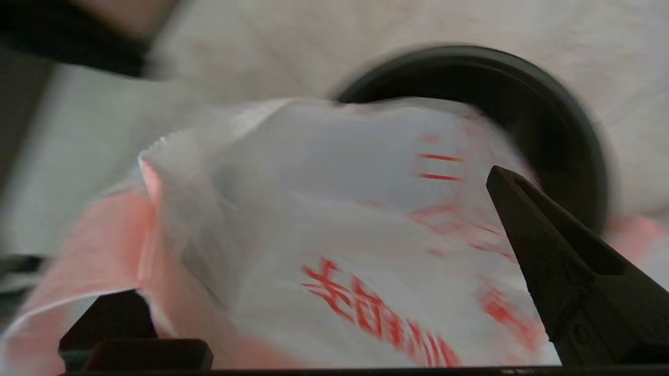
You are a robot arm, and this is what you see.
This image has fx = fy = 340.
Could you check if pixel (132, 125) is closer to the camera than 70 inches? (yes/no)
yes
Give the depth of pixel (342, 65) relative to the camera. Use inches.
21.1
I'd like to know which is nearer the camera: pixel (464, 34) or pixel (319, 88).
pixel (464, 34)
